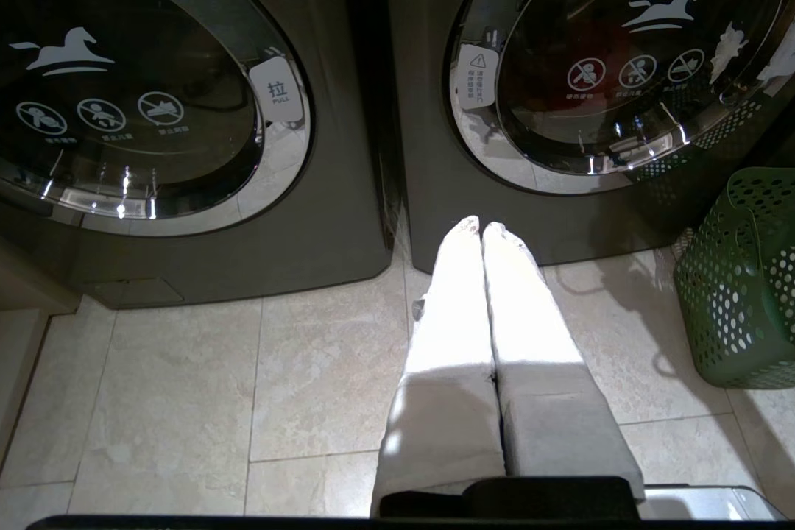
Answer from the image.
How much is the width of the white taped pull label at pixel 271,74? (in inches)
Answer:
around 2.2 inches
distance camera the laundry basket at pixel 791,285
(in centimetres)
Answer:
around 103.5 centimetres
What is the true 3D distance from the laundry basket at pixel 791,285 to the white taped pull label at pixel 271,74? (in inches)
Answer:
around 43.6 inches
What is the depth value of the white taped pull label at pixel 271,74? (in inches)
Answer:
around 24.5 inches
